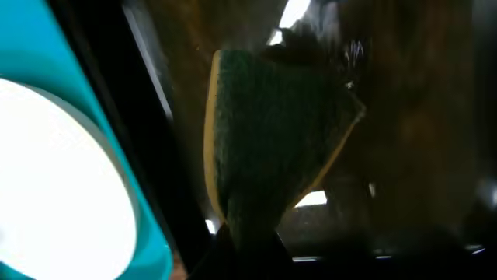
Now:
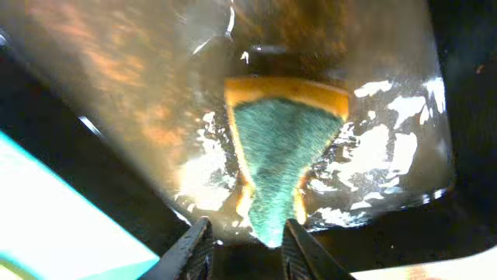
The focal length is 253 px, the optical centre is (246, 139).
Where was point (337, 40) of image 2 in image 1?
[415, 74]
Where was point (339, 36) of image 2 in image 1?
[418, 71]
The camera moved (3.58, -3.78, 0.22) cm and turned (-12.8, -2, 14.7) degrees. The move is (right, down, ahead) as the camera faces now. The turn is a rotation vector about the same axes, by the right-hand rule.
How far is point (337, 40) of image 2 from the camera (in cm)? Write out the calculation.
Same point in image 1: (415, 74)
Lens distortion: small
With the camera's turn undone = (415, 74) rotated by (12.8, 2, -14.7) degrees = (415, -43)
Disparity in y = -43 - 40 = -83 px
Pixels from centre = -43 - 139 = -182 px
Depth = (focal length * move down - pixels from centre * move ahead) / disparity = (253 * (-3.78) - (-182) * 0.22) / (-83) = (-956.34 - (-40.04)) / (-83) = -916.3 / (-83) = 11.0 cm
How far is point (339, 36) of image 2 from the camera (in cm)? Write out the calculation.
Same point in image 1: (418, 71)
Lens distortion: small
With the camera's turn undone = (418, 71) rotated by (12.8, 2, -14.7) degrees = (418, -48)
Disparity in y = -48 - 36 = -84 px
Pixels from centre = -48 - 139 = -187 px
Depth = (focal length * move down - pixels from centre * move ahead) / disparity = (253 * (-3.78) - (-187) * 0.22) / (-84) = (-956.34 - (-41.14)) / (-84) = -915.2 / (-84) = 10.9 cm
